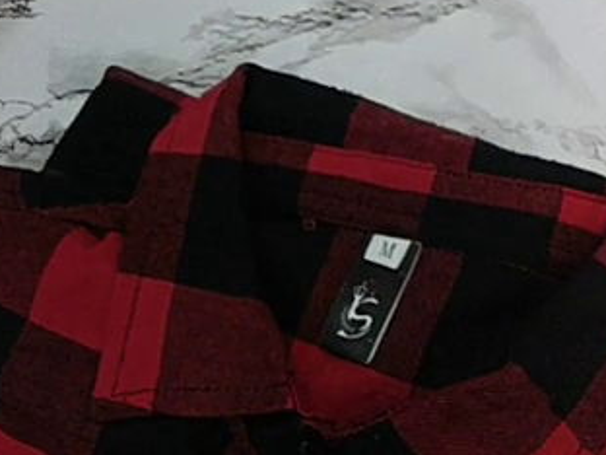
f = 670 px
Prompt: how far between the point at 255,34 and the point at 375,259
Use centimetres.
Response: approximately 11.1 centimeters

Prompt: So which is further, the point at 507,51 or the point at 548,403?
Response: the point at 507,51

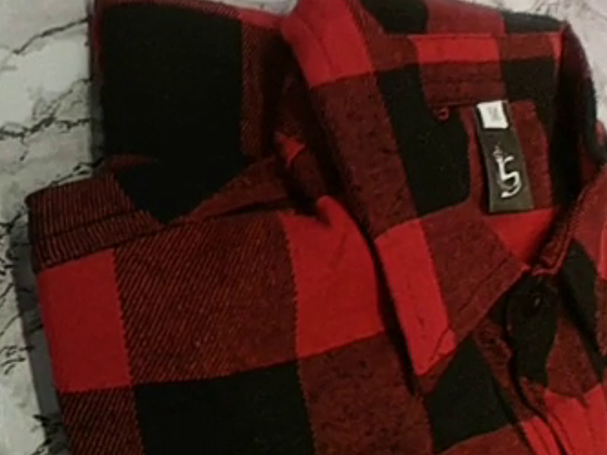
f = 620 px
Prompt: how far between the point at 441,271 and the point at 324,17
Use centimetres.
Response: approximately 7.3 centimeters

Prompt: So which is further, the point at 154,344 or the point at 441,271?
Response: the point at 441,271

